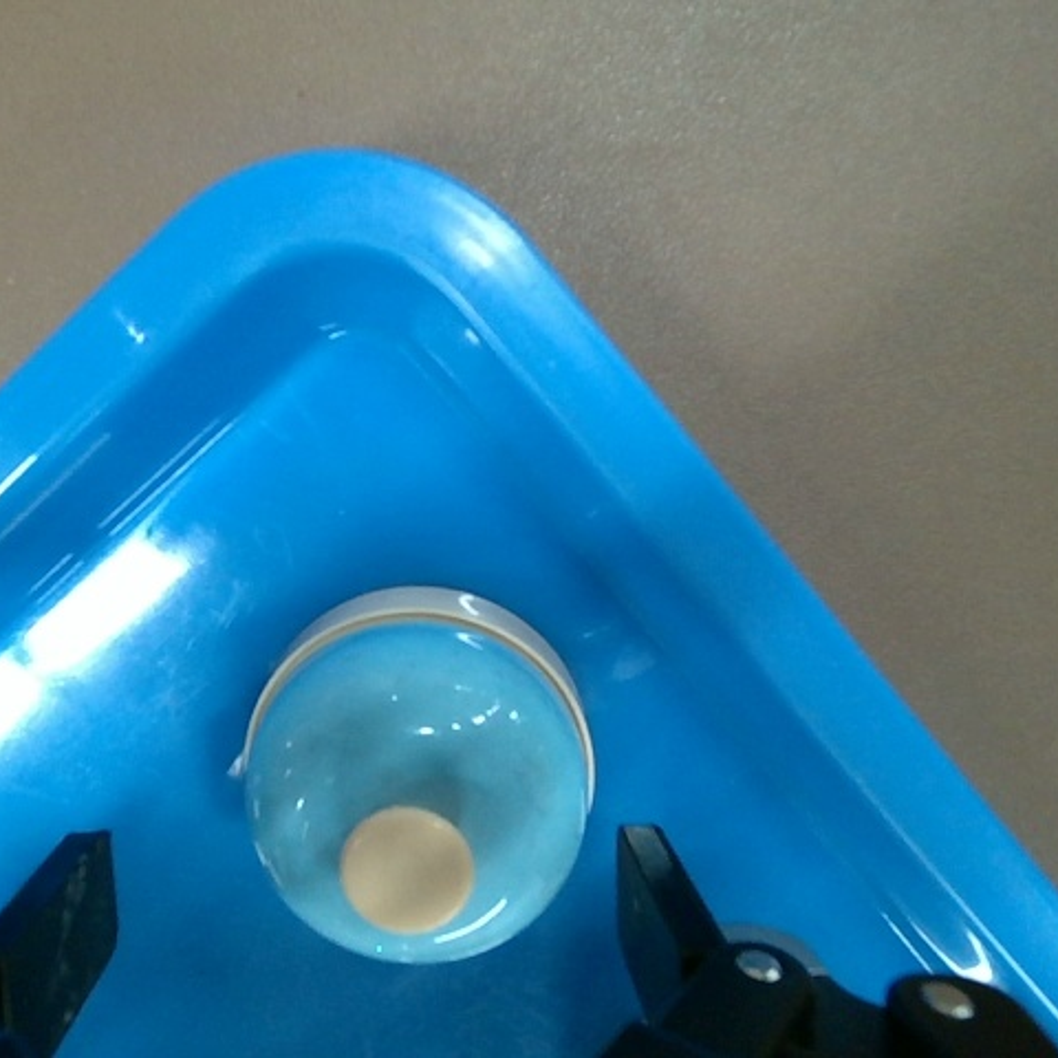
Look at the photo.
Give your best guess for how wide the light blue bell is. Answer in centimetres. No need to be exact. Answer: 6
